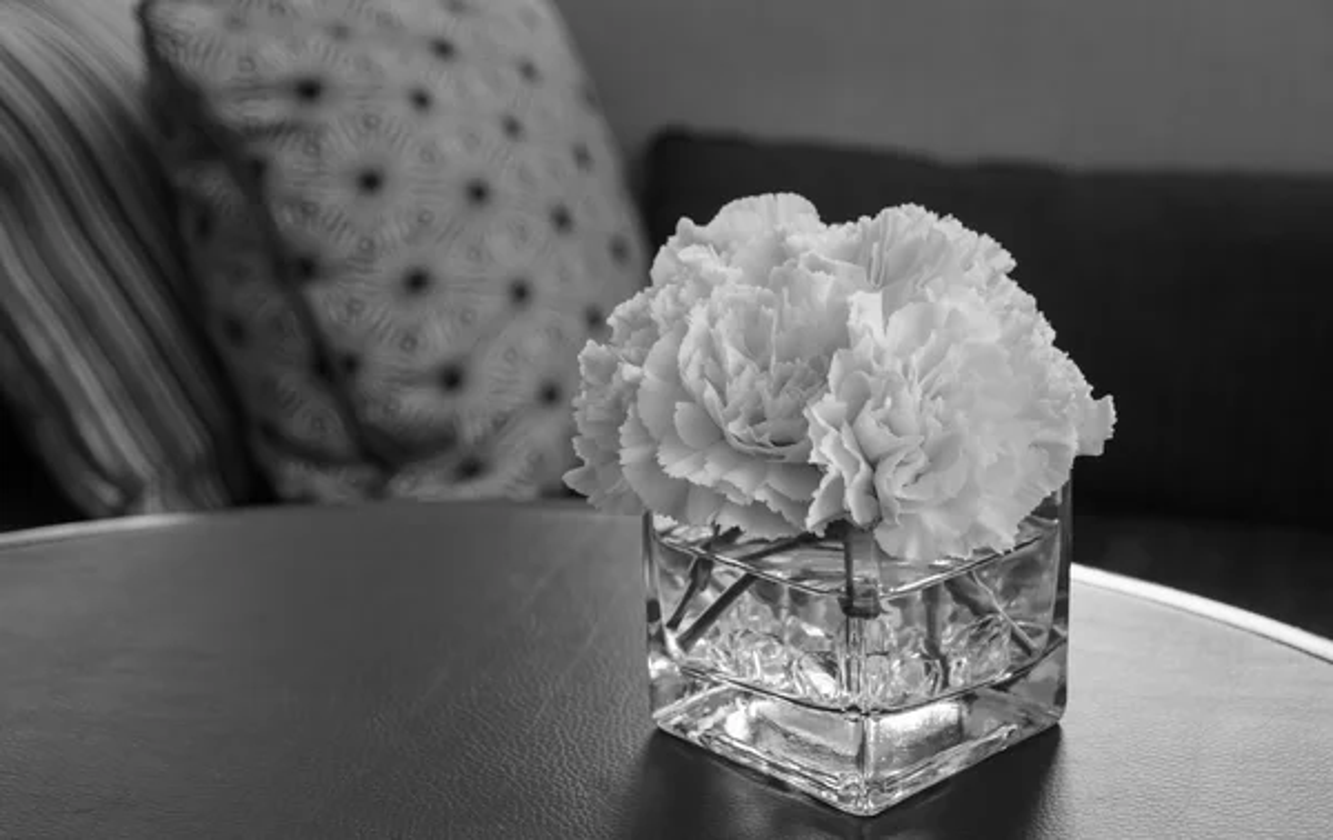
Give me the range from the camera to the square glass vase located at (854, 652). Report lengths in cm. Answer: 73 cm
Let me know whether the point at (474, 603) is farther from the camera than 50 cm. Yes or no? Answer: yes
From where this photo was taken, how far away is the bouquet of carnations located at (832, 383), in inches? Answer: 27 in
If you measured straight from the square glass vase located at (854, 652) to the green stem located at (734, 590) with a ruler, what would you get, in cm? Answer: 5 cm
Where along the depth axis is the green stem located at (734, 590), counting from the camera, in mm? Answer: 752 mm
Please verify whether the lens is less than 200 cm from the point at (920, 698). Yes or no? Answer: yes
